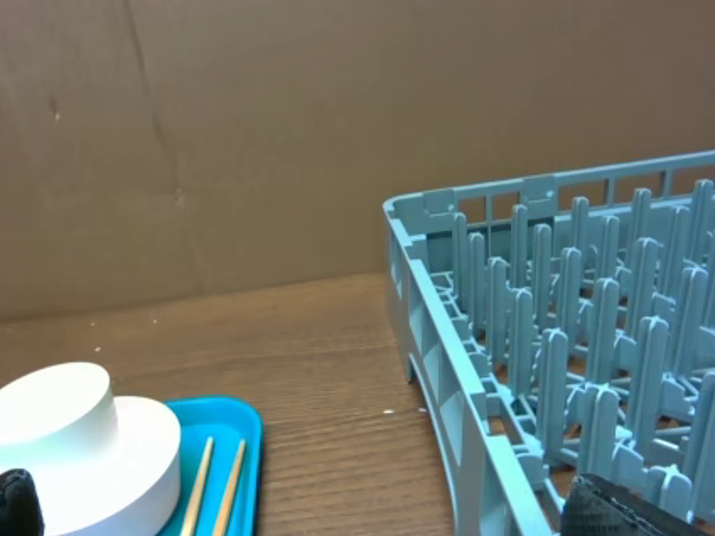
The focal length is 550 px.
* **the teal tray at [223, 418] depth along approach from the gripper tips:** 26.5 centimeters.
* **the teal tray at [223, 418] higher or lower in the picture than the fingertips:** Higher.
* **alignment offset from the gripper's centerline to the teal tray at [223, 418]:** 5.8 centimeters left; 18.0 centimeters down.
